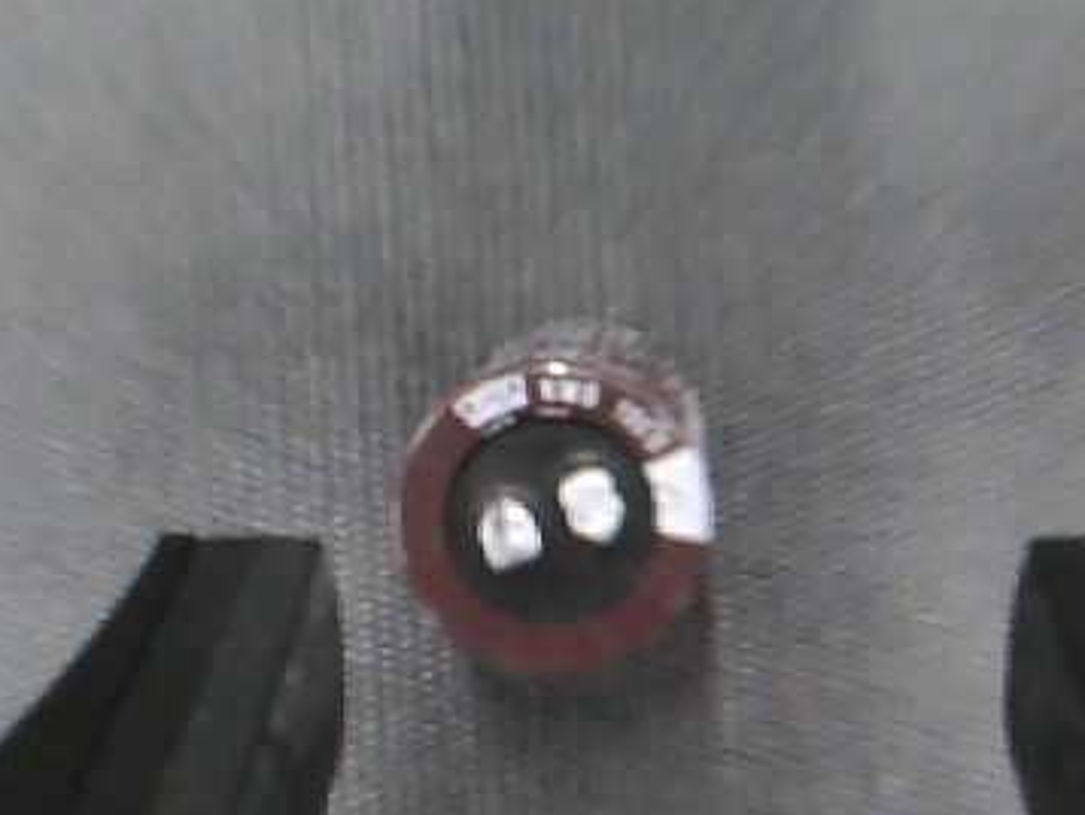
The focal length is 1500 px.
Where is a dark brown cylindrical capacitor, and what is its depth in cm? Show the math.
Position in the image: (557, 512)
Edge pixels: (463, 386), (666, 624)
Apparent span = sqrt((666 - 463)^2 + (624 - 386)^2) = 313 px
Physical span: about 3.2 cm
Distance from the camera = focal length * physical span / apparent span = 1500 * 3.2 / 313 = 15.3 cm
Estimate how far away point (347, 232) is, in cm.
19.0
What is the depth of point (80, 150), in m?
0.189
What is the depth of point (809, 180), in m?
0.188
